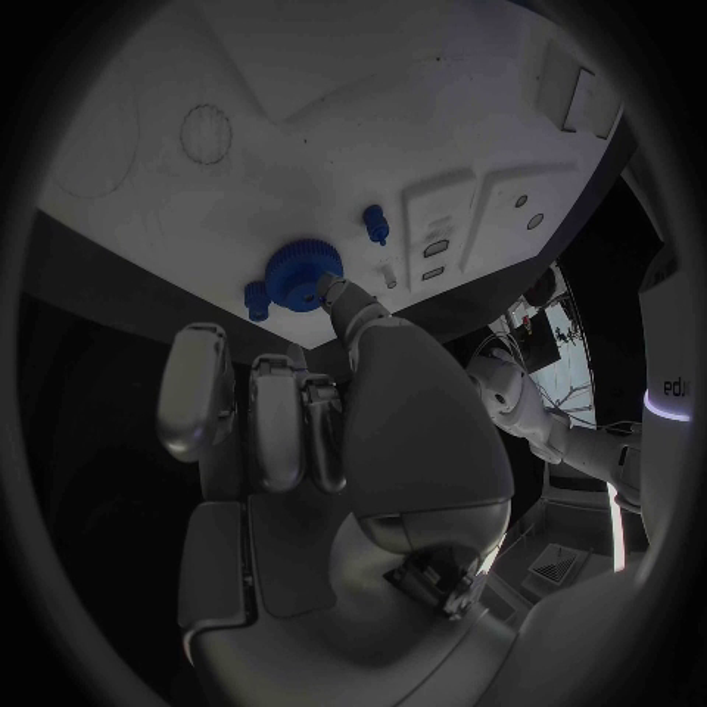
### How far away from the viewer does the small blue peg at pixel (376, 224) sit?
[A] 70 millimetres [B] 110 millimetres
[B]

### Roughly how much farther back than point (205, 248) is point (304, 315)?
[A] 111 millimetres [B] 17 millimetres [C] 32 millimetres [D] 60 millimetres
[A]

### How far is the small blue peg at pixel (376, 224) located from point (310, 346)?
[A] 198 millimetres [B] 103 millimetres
[A]

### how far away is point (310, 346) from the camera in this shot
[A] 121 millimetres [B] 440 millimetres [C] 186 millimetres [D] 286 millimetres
[D]

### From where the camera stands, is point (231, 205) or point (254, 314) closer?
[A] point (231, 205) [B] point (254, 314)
[A]

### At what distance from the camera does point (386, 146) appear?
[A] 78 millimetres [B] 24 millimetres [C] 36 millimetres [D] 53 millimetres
[A]

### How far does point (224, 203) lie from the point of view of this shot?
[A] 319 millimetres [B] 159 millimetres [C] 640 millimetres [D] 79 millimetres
[D]

